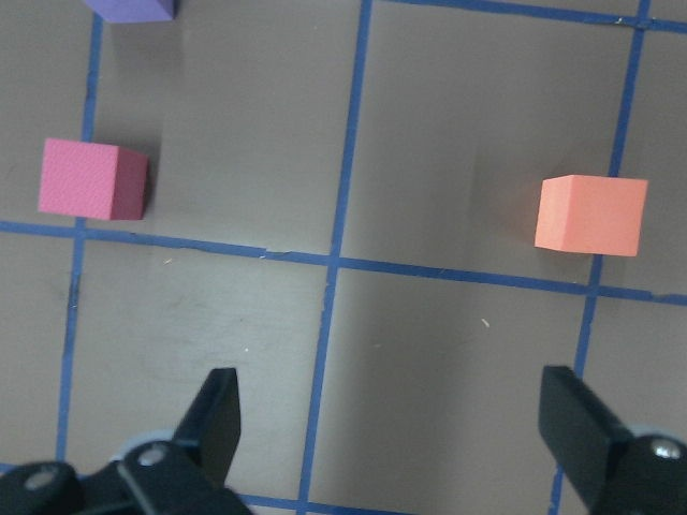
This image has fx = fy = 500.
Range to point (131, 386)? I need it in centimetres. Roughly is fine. 48 centimetres
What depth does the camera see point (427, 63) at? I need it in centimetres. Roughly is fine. 45 centimetres
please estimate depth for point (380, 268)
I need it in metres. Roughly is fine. 0.46 metres
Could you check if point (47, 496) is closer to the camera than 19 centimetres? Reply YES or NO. YES
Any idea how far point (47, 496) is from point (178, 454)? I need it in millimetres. 23 millimetres
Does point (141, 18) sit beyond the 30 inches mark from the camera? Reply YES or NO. NO
